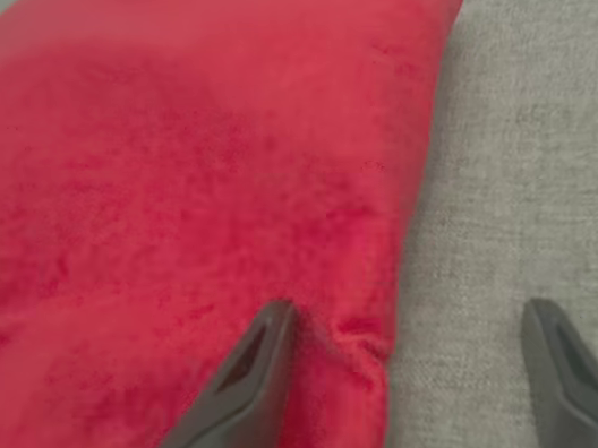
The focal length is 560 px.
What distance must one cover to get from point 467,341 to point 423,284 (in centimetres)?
1.5

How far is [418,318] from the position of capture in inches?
3.97

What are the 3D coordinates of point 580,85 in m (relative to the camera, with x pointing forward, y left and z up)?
(0.116, -0.061, 0.031)

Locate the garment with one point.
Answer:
[69, 241]

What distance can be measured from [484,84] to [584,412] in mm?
83

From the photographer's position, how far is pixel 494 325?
94 millimetres

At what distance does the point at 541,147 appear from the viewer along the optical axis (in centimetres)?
11.1

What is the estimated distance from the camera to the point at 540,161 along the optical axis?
0.357ft

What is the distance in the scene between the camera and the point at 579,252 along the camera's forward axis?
9.4cm

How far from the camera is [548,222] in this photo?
0.100 meters

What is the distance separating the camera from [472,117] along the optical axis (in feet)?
0.407

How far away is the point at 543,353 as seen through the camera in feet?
0.266

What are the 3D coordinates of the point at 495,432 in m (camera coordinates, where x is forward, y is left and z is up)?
(0.084, -0.031, -0.033)

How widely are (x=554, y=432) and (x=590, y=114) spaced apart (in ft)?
0.227
